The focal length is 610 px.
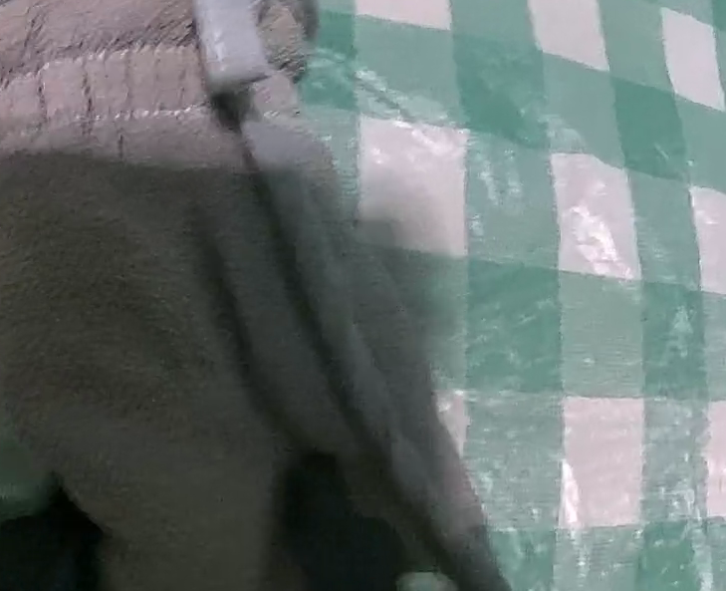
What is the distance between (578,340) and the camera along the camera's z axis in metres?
0.162

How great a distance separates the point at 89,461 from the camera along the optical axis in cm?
8.5

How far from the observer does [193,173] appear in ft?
0.312

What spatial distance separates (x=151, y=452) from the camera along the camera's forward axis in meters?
0.088

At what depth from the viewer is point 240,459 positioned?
9.6 centimetres

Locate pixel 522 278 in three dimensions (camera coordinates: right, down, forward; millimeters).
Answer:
(43, -5, 162)

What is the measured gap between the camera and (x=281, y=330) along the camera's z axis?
102mm

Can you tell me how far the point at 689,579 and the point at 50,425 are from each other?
17.9 centimetres

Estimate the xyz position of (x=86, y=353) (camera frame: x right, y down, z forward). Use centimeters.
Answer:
(-4.2, 0.9, 8.6)

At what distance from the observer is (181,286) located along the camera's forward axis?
9.3 centimetres

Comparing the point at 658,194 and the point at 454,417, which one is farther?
the point at 658,194

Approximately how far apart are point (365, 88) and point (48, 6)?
0.305 ft

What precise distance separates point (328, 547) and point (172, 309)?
44mm

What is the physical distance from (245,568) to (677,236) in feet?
0.537

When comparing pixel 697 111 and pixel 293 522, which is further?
pixel 697 111

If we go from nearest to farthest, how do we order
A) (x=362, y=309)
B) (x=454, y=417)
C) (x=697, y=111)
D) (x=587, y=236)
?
(x=362, y=309) → (x=454, y=417) → (x=587, y=236) → (x=697, y=111)

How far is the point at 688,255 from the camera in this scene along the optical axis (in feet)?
0.594
